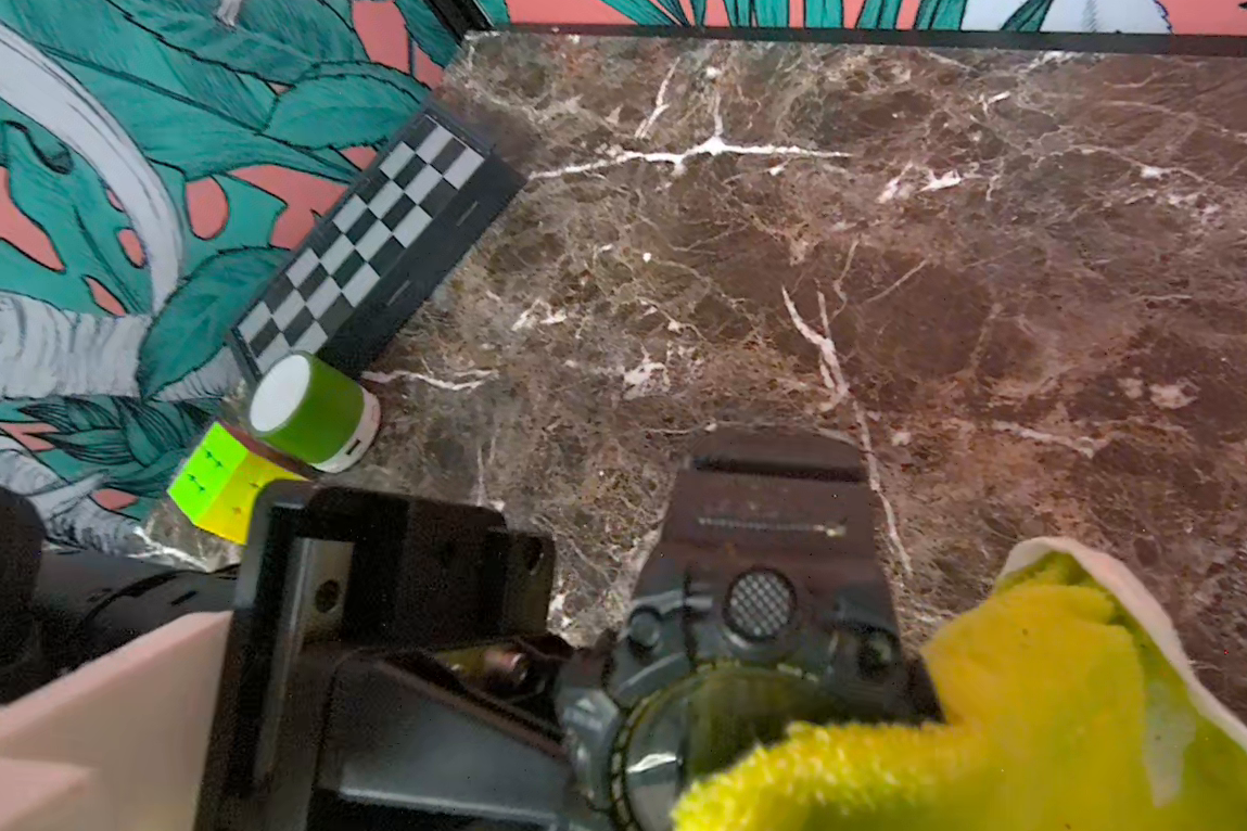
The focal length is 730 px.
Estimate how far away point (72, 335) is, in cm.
56.8
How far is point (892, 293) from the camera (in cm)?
37.7
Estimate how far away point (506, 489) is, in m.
0.438
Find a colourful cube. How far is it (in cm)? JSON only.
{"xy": [221, 477], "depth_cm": 47.7}
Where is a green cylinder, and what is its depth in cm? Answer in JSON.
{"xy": [310, 408], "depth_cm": 47.4}
